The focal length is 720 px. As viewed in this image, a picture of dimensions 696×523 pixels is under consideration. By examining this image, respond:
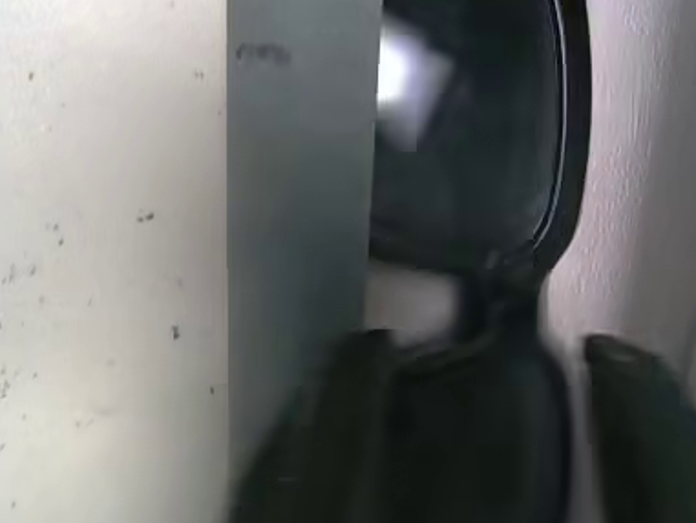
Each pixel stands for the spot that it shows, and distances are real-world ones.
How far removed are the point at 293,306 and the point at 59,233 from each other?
42 millimetres

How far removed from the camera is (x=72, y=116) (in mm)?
123

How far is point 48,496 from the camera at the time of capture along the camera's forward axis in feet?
0.462

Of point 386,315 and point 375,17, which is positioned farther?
point 386,315

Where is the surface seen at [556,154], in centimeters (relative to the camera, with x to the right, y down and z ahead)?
(4.1, -2.1, 13.9)

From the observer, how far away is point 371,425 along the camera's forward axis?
0.323ft

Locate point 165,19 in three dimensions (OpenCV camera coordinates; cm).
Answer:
(-2.9, -3.9, 12.2)

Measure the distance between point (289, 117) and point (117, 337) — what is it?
0.054 metres

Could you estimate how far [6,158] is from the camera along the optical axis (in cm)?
12.2

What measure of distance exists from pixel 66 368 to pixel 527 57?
4.00 inches

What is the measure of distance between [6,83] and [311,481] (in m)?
0.080

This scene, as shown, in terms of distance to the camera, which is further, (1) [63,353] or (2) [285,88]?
(1) [63,353]

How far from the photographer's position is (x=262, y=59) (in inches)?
4.35

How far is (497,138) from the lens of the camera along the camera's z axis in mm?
136

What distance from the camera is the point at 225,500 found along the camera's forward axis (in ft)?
0.498

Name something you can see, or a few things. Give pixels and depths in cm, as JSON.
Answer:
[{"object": "black sunglasses", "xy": [474, 170], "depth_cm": 13.7}]

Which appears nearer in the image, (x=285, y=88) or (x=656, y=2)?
(x=285, y=88)

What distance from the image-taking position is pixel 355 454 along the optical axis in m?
0.092
